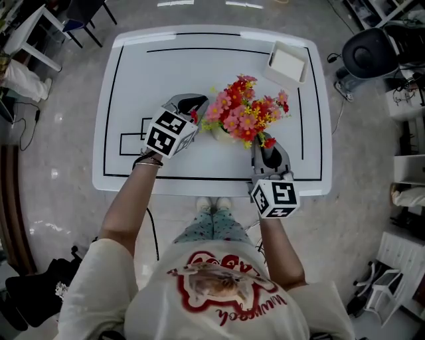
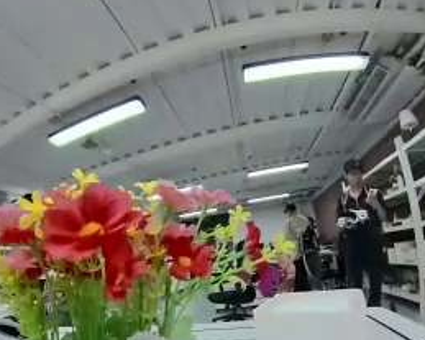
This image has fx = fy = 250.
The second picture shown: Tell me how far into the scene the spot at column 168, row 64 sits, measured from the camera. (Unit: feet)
8.1

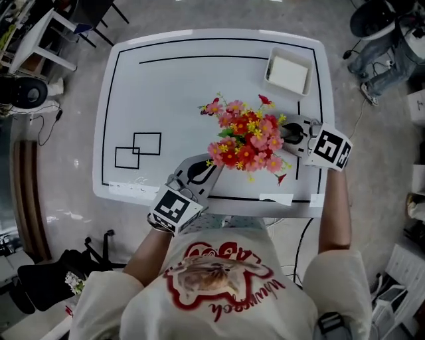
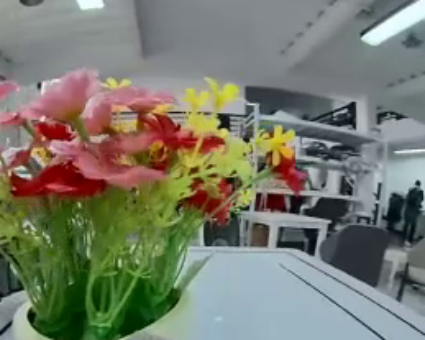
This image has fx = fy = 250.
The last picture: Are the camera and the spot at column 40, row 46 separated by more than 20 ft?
no

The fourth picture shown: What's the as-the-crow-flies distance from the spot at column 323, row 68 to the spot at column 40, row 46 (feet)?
13.0

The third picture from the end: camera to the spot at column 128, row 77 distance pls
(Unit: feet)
8.1

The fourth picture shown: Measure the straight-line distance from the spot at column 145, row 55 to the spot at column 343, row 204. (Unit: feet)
10.6

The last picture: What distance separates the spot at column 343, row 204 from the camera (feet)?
8.7

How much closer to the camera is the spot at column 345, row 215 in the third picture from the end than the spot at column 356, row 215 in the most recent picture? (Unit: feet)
3.3

